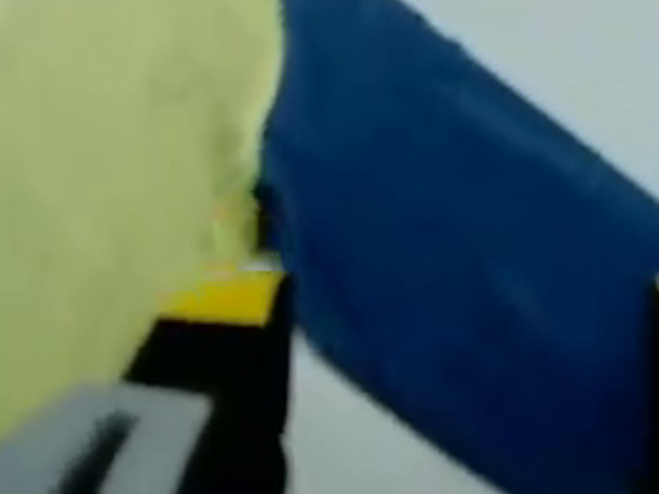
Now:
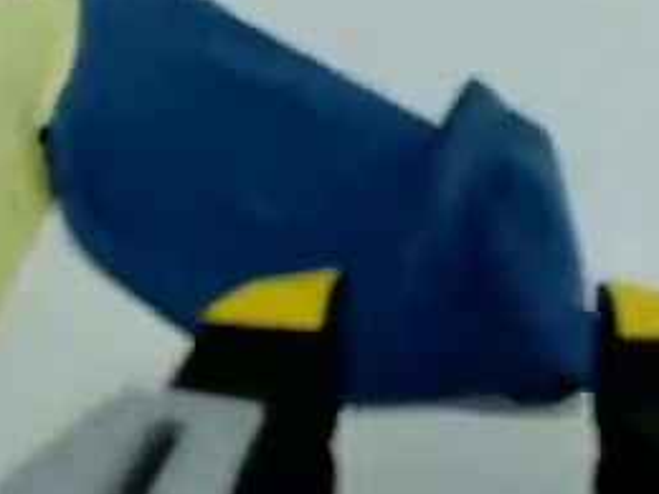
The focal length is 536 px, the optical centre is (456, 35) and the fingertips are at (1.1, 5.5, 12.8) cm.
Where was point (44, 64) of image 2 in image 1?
[241, 71]
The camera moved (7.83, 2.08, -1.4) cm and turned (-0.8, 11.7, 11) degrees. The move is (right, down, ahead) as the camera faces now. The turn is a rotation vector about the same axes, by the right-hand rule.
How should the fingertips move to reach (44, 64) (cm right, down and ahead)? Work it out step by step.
In image 1: (241, 71)
Lens distortion: too large to triangulate
Depth ≈ 21.9 cm
Right of the camera ≈ -21.5 cm
Down from the camera ≈ 1.5 cm
From the fingertips = (right, down, depth) − fingertips = (-21.5, 1.5, 21.9) − (1.1, 5.5, 12.8) = (-22.6, -4.0, 9.1) cm
Between the fingers? no
